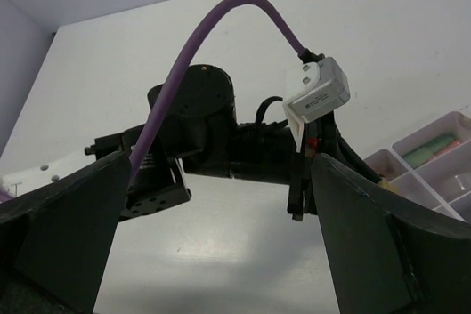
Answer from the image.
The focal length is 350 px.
Do I correct left or right to get aligned with the white divided tray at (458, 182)? Return JSON.

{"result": "right"}

the depth at the white divided tray (metres)? No need to be exact. Return JSON.

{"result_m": 0.41}

